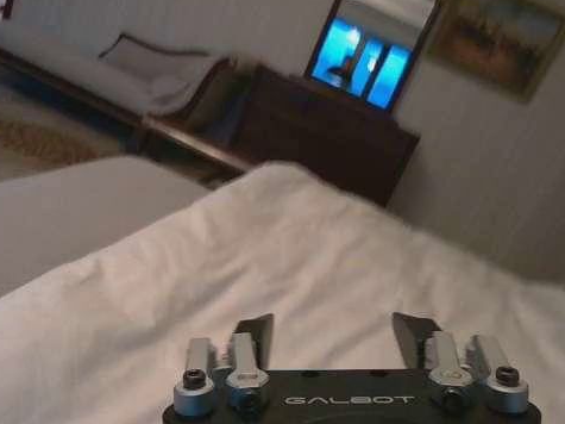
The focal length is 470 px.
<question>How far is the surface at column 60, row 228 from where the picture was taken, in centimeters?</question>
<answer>100.1 cm</answer>
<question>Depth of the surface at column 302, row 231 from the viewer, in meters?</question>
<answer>1.045 m</answer>
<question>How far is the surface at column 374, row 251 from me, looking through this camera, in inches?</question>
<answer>42.8 in</answer>
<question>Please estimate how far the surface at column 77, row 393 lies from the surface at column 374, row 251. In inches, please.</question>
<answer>31.3 in</answer>
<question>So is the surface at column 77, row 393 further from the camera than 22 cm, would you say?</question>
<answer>yes</answer>
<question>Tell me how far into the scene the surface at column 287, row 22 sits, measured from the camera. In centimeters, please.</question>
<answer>331.9 cm</answer>
